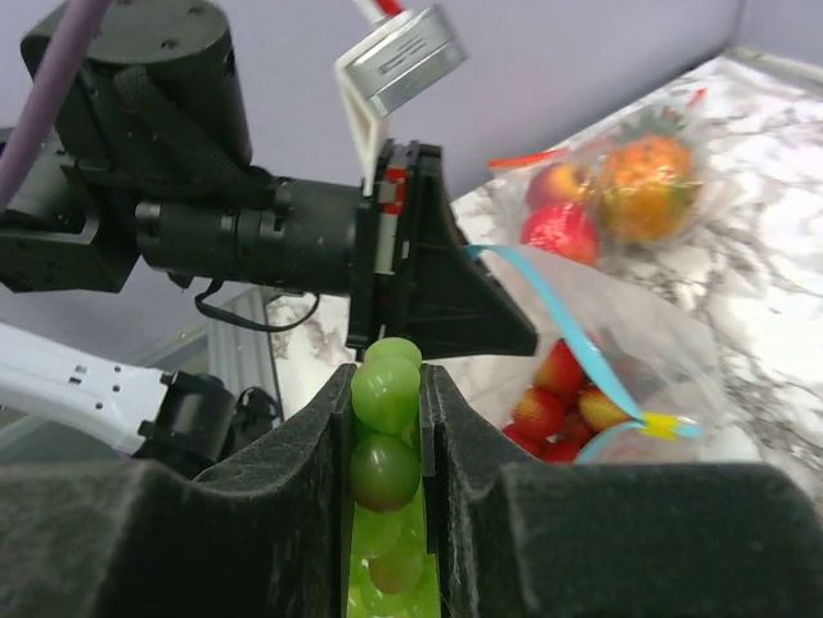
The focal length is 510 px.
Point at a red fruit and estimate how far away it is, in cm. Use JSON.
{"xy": [538, 419], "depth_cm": 36.0}
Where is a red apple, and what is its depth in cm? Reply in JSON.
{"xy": [558, 228], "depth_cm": 49.1}
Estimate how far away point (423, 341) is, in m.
0.266
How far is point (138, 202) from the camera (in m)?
0.223
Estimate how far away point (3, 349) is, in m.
0.378
